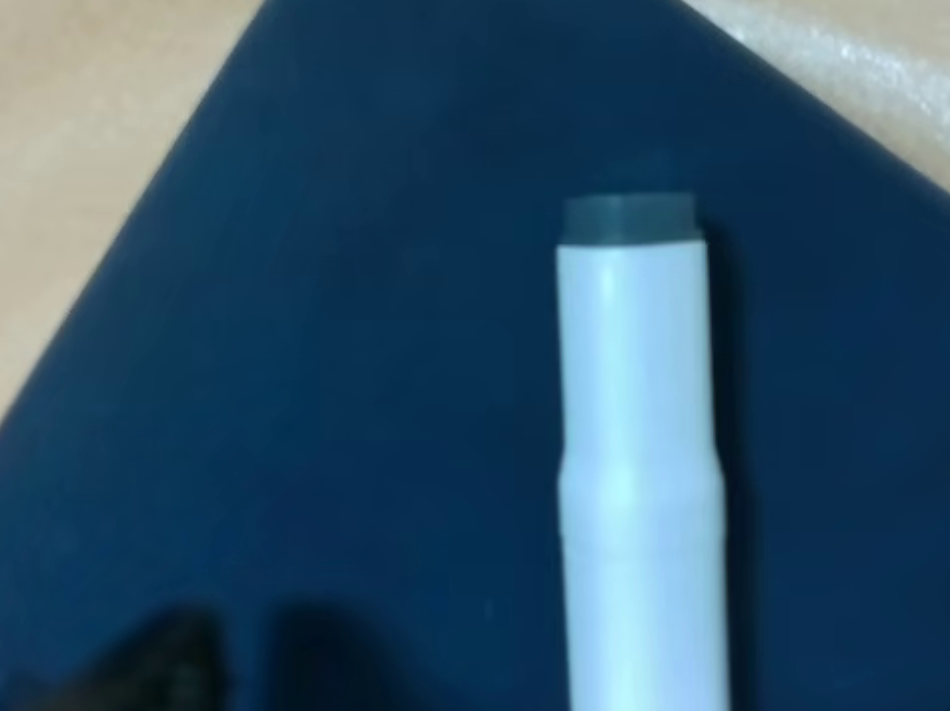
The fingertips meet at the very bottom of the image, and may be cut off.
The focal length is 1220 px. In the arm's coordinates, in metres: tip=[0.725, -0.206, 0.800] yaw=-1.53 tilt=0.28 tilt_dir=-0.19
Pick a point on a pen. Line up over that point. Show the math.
Pen: at (636, 533)
Where the gripper would land: (589, 625)
Offset right in the picture ≈ 0.005 m
Offset up in the picture ≈ 0.011 m
Picture right, in the arm's axes = (cos(yaw), sin(yaw)) = (cos(-1.53), sin(-1.53)) = (0.041, -0.999)
Picture up, in the arm's axes = (-sin(yaw), cos(yaw)) = (0.999, 0.041)
Move = offset right · picture right + offset up · picture up = 0.005 · (0.041, -0.999) + 0.011 · (0.999, 0.041) = (0.011, -0.005) m
Target = tip + move = (0.725, -0.206) + (0.011, -0.005) = (0.736, -0.211) m
Distance to move = √(0.011² + (-0.005)²) = 0.012 m
Lined up before the move (within 0.02 m)? 0.012 < 0.02, so yes
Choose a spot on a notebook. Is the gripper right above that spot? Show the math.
Notebook: at (339, 393)
Where the gripper would land: (589, 625)
Offset right in the picture ≈ -0.029 m
Offset up in the picture ≈ 0.024 m
Picture right, in the arm's axes = (cos(yaw), sin(yaw)) = (cos(-1.53), sin(-1.53)) = (0.041, -0.999)
Picture up, in the arm's axes = (-sin(yaw), cos(yaw)) = (0.999, 0.041)
Move = offset right · picture right + offset up · picture up = -0.029 · (0.041, -0.999) + 0.024 · (0.999, 0.041) = (0.023, 0.030) m
Target = tip + move = (0.725, -0.206) + (0.023, 0.030) = (0.748, -0.176) m
Distance to move = √(0.023² + 0.030²) = 0.038 m
Lined up (within 0.02 m)? 0.038 ≥ 0.02, so no
